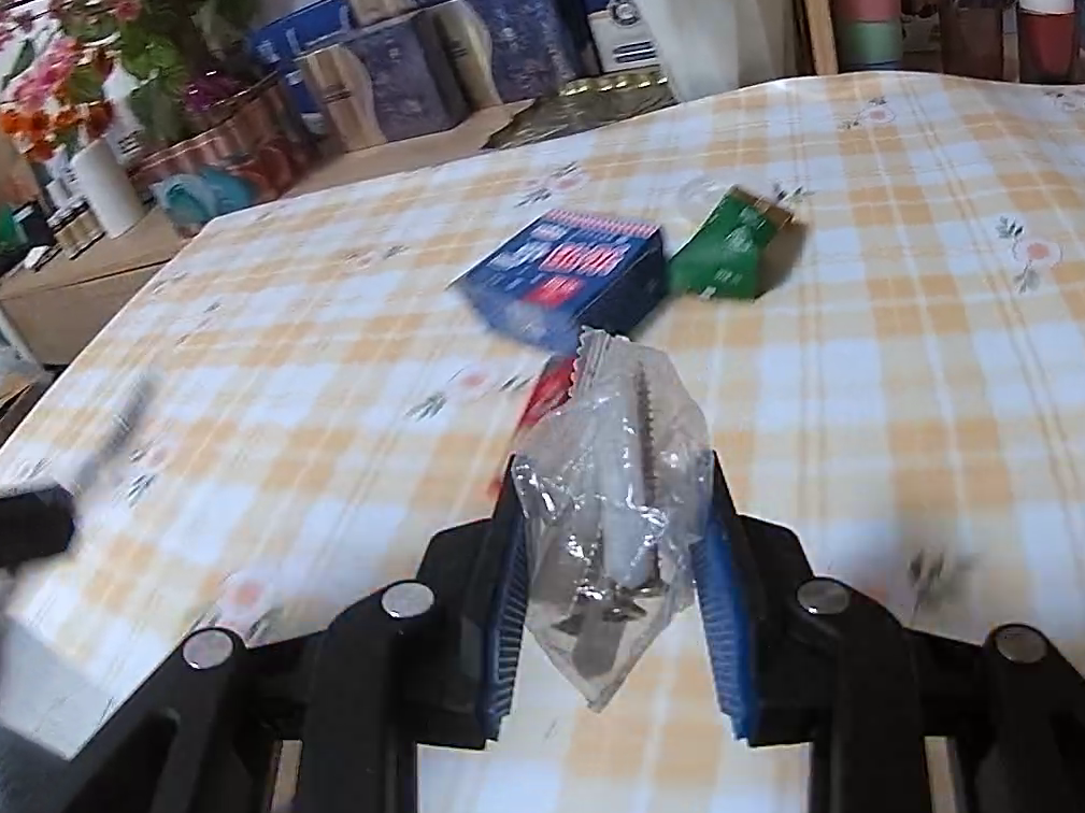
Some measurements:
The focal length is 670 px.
**Question:** To drag the yellow checked cloth at (x=1041, y=431) toward the centre of the photo, which way should it be pulled, left or right? Format: JSON
**Answer:** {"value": "left"}

**Question:** Is the yellow checked cloth at (x=1041, y=431) closest to the right or left edge of the photo? Format: JSON
**Answer:** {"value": "right"}

